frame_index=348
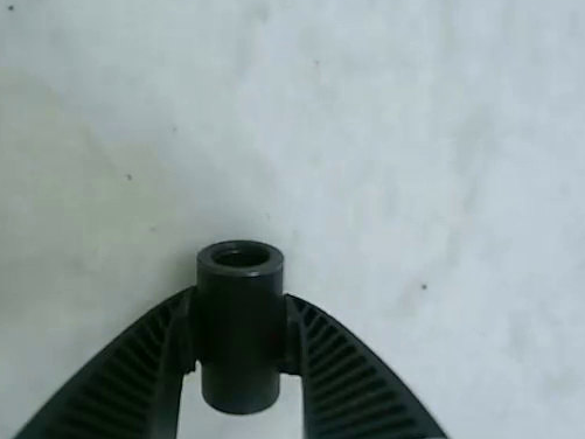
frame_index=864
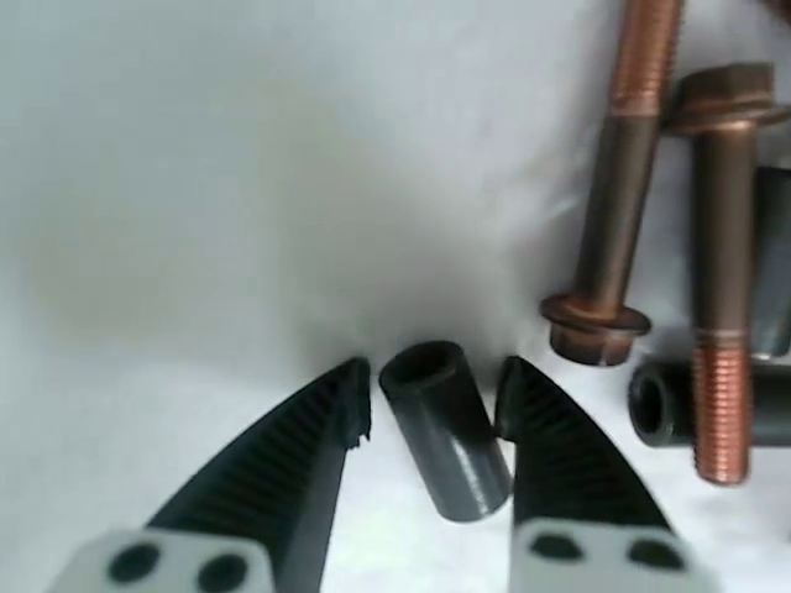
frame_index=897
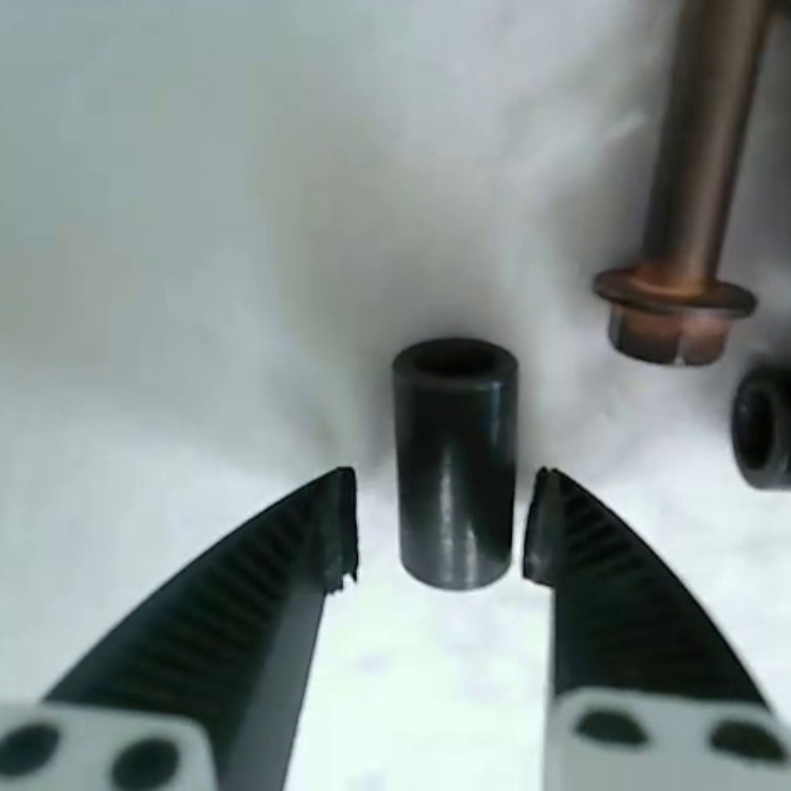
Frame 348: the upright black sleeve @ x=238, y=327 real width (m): 0.022
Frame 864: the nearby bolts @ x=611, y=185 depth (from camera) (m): 0.107
